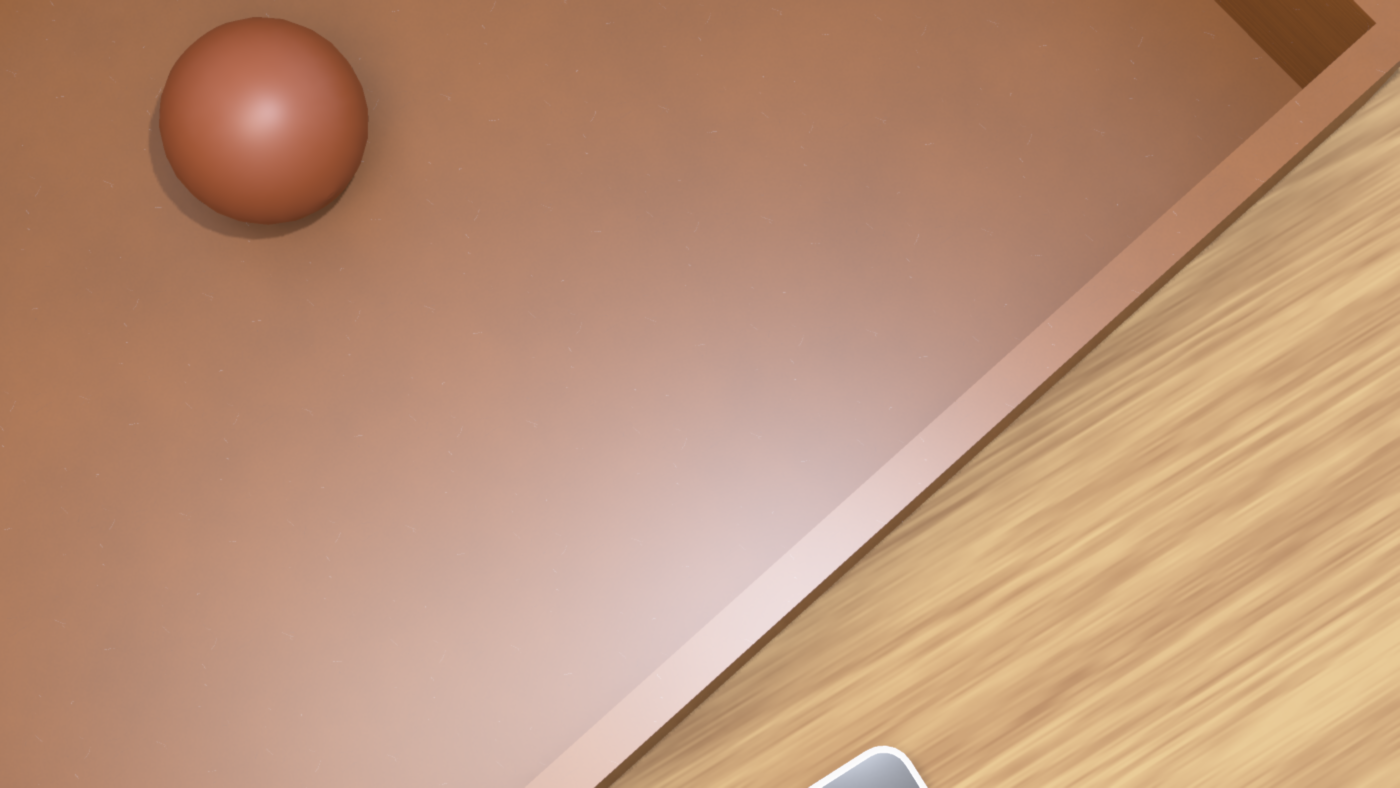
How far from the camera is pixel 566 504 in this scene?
0.72 meters

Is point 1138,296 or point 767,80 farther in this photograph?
point 767,80

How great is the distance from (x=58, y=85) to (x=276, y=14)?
0.08 meters

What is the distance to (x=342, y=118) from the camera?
698mm

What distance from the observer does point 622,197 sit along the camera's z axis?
74.5cm

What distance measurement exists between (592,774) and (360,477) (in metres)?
0.15

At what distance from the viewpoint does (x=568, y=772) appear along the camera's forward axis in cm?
63.7

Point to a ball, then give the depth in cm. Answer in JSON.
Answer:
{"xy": [263, 120], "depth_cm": 68.3}

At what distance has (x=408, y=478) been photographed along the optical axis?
72.6 centimetres

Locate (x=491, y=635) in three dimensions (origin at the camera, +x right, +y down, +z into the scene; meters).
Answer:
(-0.068, 0.079, 0.716)

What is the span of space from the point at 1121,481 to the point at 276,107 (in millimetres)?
299

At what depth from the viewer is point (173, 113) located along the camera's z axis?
0.69m

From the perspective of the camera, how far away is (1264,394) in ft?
2.42

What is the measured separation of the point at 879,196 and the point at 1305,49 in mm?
149

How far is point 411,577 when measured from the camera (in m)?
0.72

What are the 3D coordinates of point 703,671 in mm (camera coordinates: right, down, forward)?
(1, 81, 643)

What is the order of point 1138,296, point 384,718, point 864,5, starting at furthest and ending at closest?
point 864,5
point 384,718
point 1138,296

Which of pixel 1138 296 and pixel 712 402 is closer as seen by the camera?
pixel 1138 296
